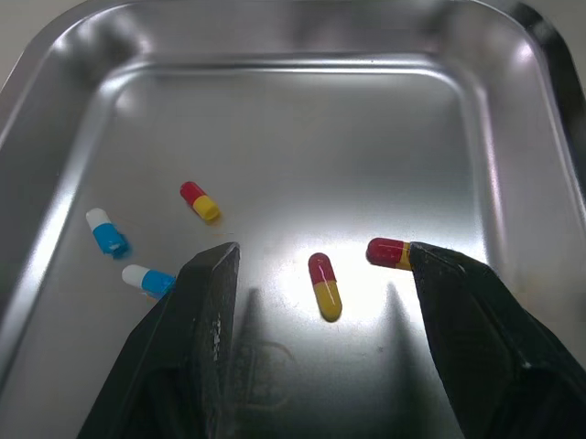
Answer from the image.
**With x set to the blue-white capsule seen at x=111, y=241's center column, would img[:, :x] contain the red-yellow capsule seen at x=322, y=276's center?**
no

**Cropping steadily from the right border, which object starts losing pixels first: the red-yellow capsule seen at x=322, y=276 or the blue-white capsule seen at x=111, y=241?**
the red-yellow capsule

